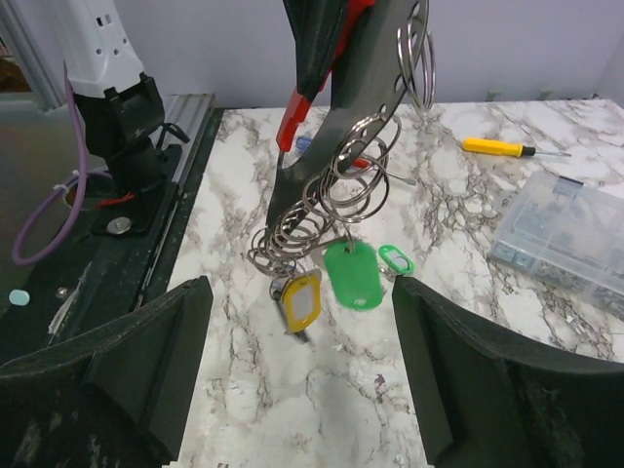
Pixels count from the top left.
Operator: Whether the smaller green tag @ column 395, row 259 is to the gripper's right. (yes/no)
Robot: yes
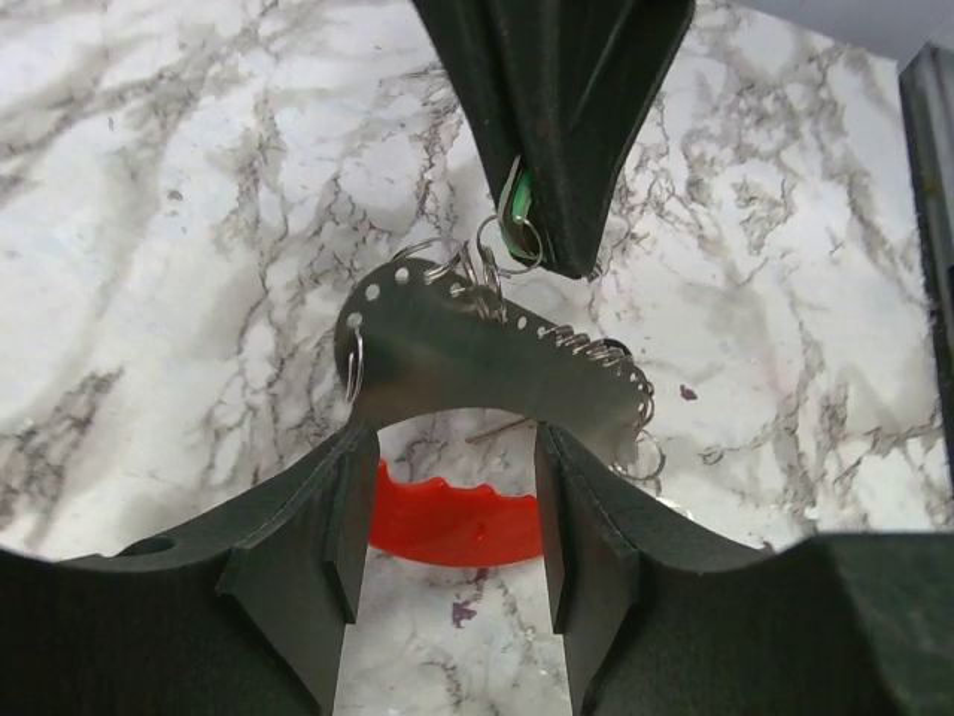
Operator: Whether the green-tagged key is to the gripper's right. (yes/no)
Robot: yes
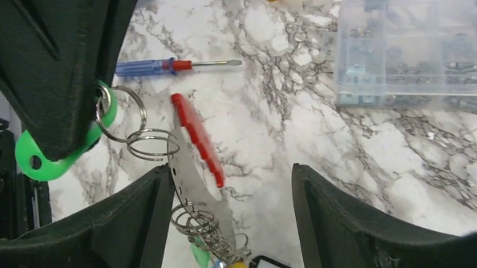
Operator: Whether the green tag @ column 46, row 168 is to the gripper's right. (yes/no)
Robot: no
